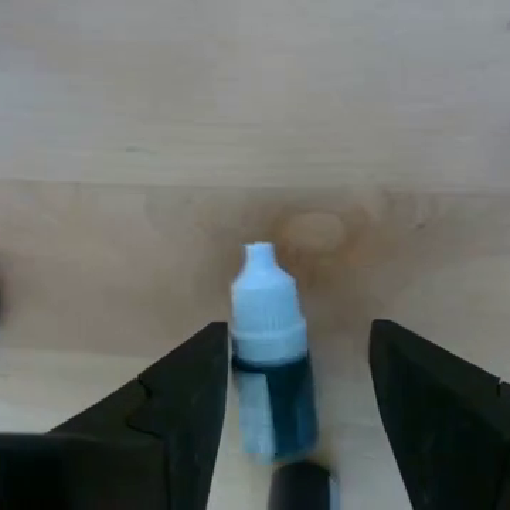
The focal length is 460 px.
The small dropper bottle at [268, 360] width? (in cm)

1.5

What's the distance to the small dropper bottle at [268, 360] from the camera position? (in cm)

9.4

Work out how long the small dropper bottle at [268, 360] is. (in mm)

48

